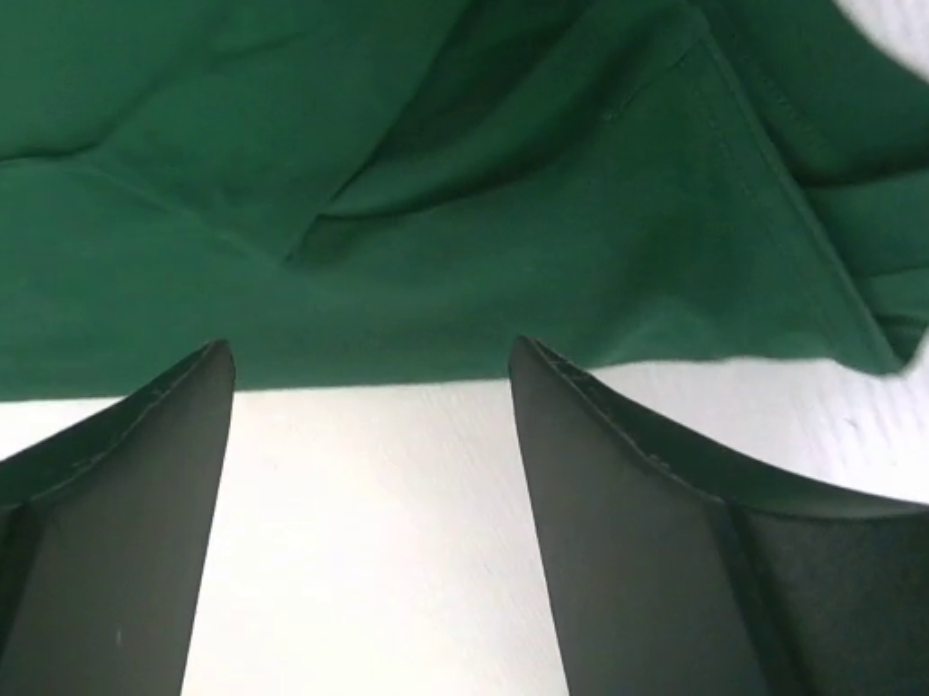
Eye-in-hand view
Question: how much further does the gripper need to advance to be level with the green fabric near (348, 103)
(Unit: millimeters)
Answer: 106

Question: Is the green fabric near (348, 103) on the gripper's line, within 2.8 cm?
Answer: Yes

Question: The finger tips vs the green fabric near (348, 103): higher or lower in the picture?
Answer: Lower

